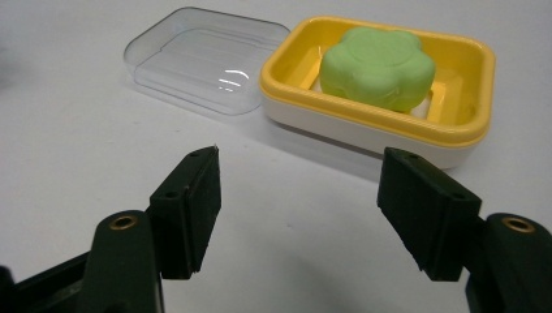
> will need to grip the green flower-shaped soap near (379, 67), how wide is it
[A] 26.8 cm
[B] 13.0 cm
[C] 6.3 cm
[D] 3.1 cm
C
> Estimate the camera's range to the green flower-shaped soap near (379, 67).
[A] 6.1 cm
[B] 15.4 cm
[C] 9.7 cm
B
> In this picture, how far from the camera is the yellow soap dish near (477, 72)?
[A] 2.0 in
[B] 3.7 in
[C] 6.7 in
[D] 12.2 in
C
